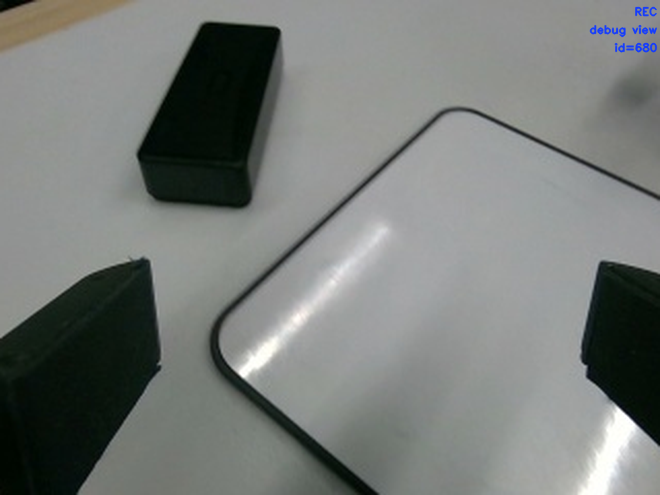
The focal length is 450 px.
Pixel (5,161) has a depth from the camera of 23 cm.
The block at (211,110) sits 22 cm from the camera.
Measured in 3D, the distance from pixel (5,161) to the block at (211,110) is 11 cm.
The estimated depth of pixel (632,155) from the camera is 26 cm.
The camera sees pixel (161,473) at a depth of 15 cm.
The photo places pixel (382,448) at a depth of 15 cm.
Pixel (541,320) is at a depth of 18 cm.
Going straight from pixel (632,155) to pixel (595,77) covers 8 cm.
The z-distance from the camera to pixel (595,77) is 31 cm.
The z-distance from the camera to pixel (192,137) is 20 cm.
